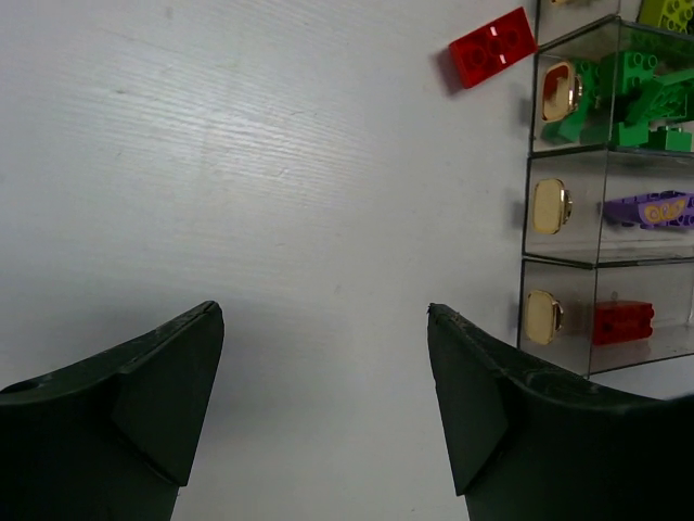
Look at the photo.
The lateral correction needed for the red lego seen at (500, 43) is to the right.
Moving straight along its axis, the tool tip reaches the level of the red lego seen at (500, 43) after 21.6 cm.
